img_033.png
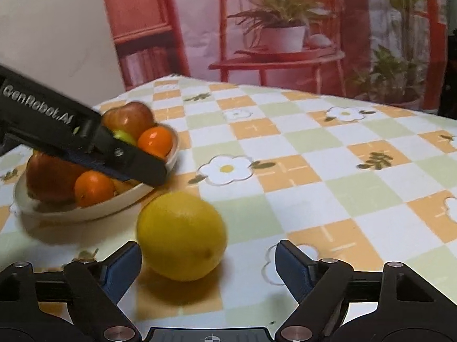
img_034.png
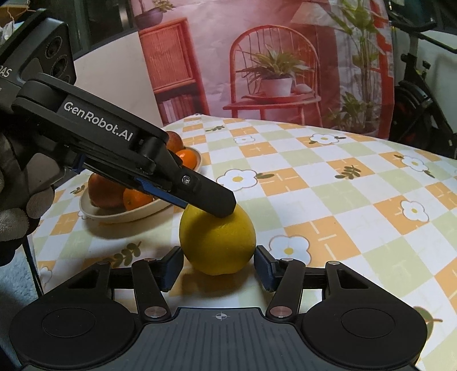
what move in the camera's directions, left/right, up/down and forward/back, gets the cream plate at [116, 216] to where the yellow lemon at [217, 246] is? 4.6 in to the right; 0.3 in down; 4.1 in back.
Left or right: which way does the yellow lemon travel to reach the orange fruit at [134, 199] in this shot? Left.
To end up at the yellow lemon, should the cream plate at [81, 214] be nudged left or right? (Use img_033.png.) Right.
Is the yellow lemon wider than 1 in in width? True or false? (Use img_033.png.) True.
